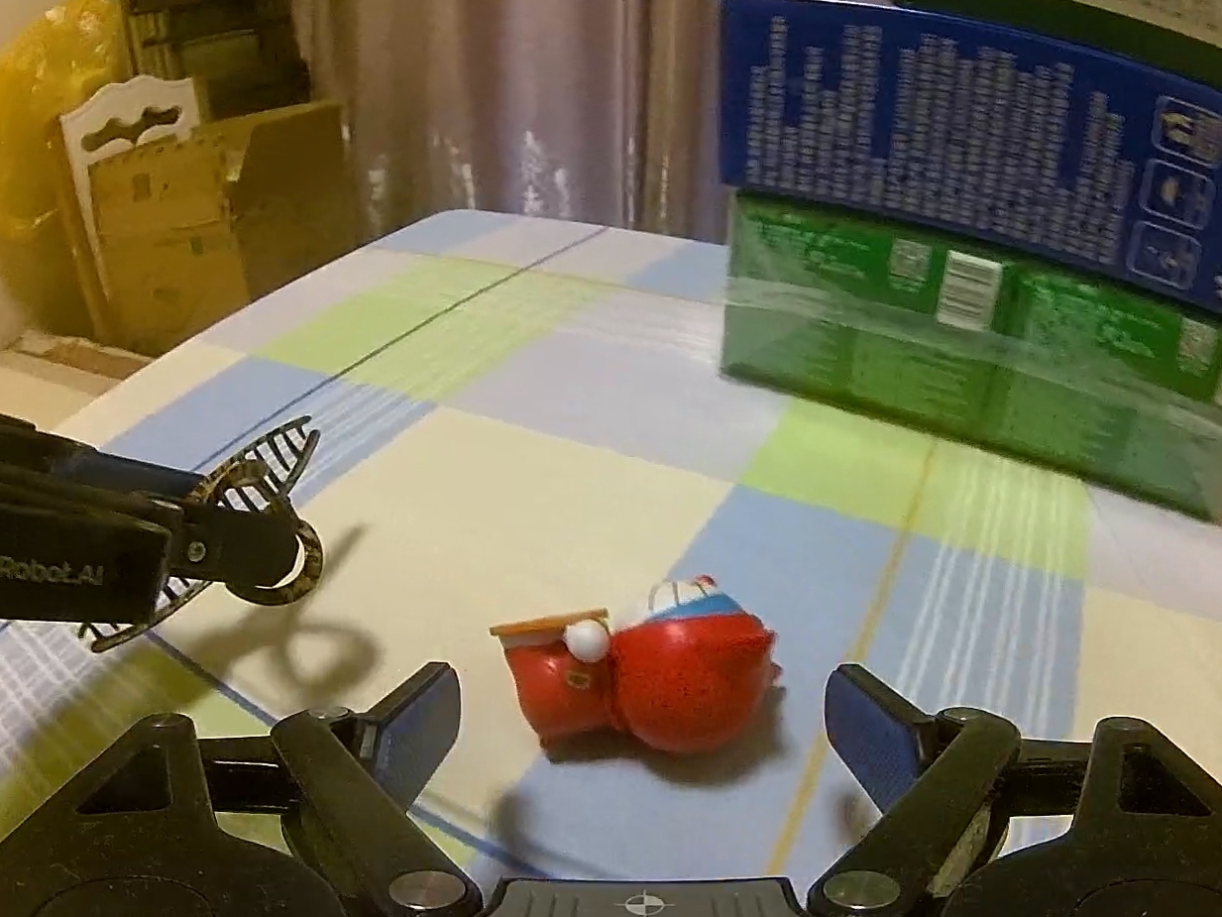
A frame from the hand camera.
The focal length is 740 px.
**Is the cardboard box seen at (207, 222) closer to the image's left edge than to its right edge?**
yes

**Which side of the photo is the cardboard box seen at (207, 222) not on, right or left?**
right

